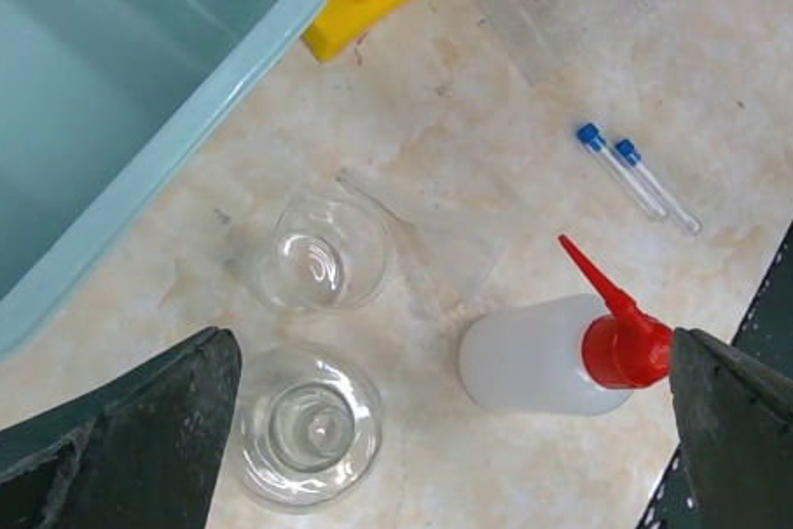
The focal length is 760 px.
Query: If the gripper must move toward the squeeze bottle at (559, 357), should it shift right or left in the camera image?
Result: right
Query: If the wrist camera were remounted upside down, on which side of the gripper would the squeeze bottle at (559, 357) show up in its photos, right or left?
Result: left
